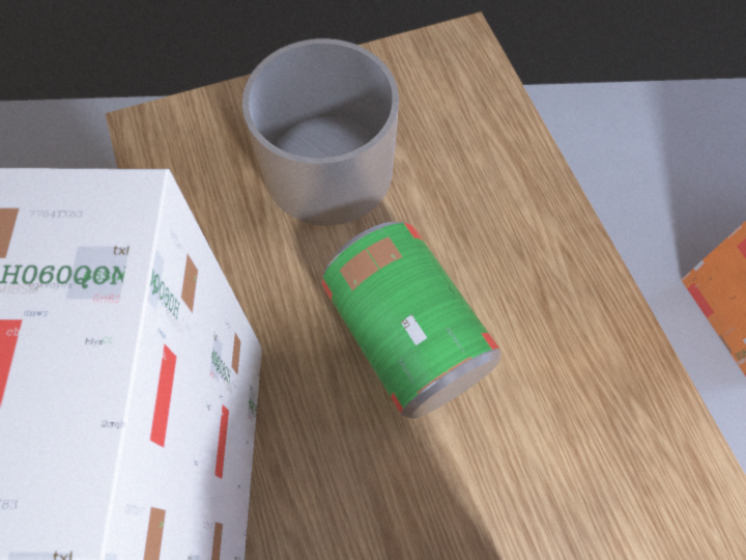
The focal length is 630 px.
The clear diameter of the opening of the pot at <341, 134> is 97 mm.
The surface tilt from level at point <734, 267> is 90 deg.
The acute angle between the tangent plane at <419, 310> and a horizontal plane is 2 deg.
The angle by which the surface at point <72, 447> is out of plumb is 90 deg.
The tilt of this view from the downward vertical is 24 deg.
